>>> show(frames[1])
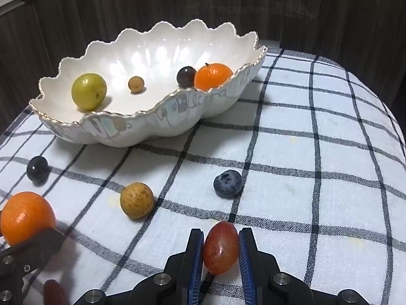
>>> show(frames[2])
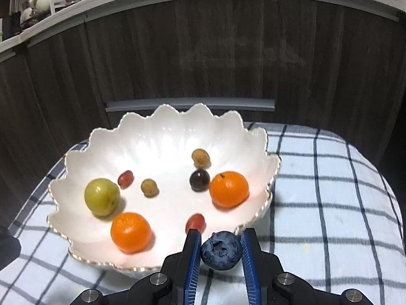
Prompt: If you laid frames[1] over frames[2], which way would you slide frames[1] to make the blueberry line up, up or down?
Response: Down

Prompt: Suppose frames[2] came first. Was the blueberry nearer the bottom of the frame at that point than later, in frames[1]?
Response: Yes

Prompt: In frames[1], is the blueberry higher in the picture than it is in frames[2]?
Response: Yes

